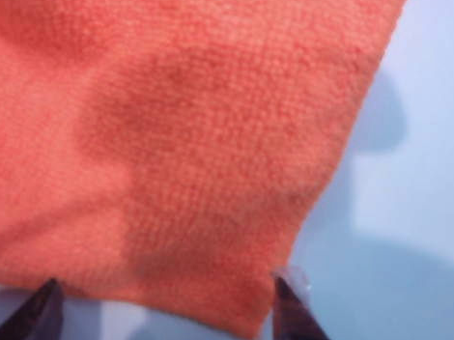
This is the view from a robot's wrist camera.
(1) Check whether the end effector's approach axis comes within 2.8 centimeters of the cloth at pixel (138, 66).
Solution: no
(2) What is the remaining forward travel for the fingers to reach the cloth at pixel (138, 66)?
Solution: Around 2.8 centimeters to go.
